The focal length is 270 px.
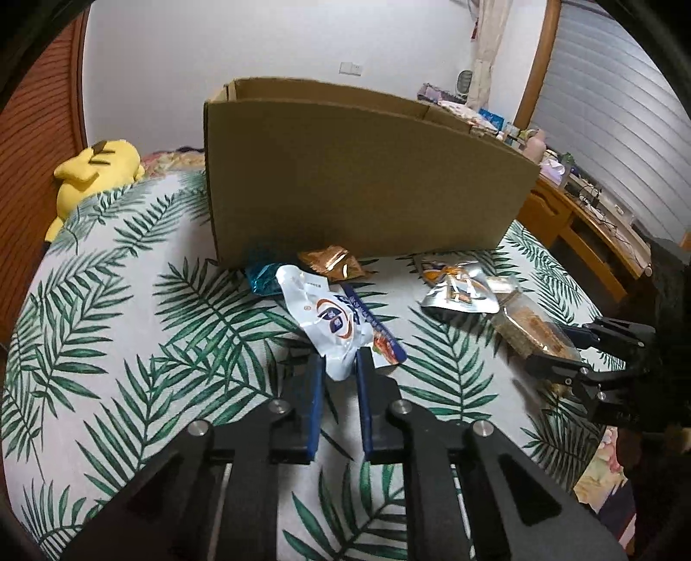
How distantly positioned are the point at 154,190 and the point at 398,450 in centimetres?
35.3

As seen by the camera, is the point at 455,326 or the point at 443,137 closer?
the point at 443,137

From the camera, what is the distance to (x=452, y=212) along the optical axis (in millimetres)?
215

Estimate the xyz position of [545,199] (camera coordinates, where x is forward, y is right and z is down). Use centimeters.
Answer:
(102.3, 104.2, -45.0)

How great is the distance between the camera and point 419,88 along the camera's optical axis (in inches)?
66.86

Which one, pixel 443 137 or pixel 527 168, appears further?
pixel 527 168

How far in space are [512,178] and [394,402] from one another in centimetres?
23.6

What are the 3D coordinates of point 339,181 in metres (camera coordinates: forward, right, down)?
(0.160, -0.003, -0.067)

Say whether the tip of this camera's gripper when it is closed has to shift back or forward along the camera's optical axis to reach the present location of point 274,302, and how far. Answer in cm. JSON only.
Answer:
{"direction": "forward", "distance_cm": 4.8}

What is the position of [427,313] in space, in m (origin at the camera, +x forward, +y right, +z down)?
(0.198, 0.066, 0.021)

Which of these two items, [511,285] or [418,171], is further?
[511,285]

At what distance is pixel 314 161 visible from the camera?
0.14 meters

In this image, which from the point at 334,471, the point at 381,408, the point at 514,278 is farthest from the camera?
the point at 514,278

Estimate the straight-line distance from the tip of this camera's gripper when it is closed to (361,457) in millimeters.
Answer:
57

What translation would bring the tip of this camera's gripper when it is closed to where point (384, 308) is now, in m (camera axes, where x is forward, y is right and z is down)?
(0.063, 0.030, -0.019)

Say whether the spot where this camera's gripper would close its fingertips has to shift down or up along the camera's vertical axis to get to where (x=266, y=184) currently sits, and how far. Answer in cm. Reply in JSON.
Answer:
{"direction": "up", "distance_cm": 9.6}

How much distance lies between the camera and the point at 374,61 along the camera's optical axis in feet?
4.71

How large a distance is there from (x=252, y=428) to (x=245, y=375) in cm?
7.8

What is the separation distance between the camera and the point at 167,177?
27.9cm

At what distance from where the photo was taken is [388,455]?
0.215 feet

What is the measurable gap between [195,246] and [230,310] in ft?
0.26

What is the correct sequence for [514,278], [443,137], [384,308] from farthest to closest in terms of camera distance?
[514,278] > [384,308] > [443,137]

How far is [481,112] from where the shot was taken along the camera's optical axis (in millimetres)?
1489

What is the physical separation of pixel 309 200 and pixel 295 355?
98 millimetres

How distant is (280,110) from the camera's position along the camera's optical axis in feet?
0.37

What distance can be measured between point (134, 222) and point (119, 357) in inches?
6.29

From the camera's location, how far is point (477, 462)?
52 millimetres
